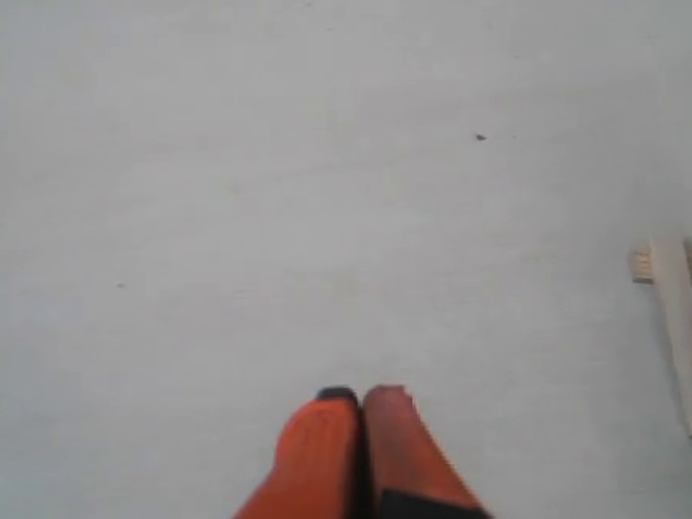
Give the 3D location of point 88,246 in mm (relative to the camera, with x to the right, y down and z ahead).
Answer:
(-135, -7, 406)

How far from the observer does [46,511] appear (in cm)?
34.3

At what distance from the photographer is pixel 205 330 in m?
0.388

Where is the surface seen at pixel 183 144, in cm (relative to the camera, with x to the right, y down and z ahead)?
(-9.3, -6.6, 44.2)

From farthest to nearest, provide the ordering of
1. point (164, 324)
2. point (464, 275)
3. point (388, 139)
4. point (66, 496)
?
point (388, 139), point (464, 275), point (164, 324), point (66, 496)

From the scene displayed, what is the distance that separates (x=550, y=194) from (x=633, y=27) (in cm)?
15.9

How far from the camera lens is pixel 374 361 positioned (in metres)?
0.386

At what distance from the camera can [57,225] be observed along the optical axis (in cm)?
41.0

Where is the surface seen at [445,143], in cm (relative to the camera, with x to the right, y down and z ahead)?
(6.0, -7.0, 45.7)

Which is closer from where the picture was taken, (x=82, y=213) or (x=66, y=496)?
(x=66, y=496)

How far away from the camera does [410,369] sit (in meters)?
0.386

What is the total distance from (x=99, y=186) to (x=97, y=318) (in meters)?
0.079

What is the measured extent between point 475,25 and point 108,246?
10.87 inches

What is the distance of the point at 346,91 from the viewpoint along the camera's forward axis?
471 mm

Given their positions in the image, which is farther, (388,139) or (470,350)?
(388,139)

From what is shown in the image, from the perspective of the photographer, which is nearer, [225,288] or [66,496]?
[66,496]

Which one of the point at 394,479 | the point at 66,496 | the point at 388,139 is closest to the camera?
the point at 394,479

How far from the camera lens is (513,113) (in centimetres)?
47.2

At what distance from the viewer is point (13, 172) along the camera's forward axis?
42.4 cm

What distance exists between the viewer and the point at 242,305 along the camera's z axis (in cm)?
39.6

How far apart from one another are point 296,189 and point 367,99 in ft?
0.265

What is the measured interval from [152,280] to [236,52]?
164mm

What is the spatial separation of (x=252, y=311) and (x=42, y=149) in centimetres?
15.5
